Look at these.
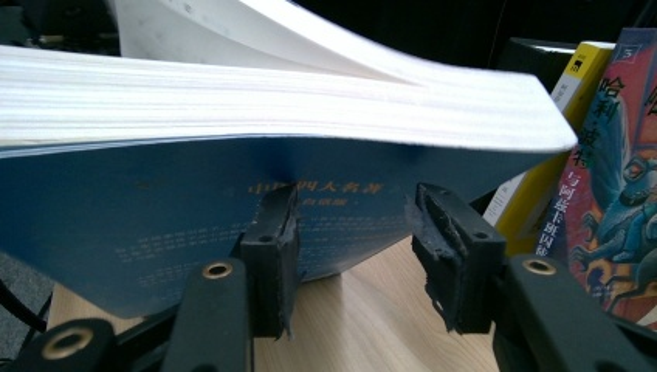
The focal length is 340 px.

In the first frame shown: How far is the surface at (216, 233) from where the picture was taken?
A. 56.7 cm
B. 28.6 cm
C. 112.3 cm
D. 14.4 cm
D
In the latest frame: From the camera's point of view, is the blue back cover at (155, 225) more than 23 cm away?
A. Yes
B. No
B
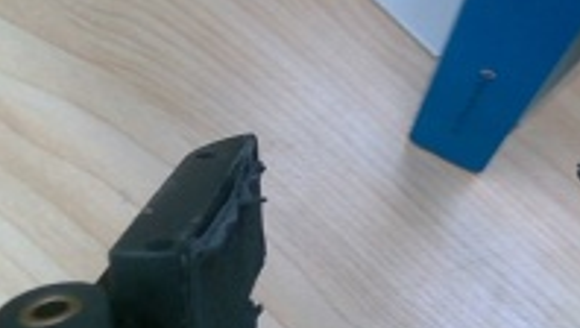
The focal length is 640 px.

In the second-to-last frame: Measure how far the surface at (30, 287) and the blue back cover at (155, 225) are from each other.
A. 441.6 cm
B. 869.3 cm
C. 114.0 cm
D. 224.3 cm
C
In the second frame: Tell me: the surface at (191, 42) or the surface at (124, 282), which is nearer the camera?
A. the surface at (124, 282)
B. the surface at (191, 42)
A
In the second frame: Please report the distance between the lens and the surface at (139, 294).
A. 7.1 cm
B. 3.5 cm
A
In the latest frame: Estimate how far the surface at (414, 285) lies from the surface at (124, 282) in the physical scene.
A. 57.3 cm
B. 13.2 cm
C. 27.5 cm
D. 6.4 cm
B
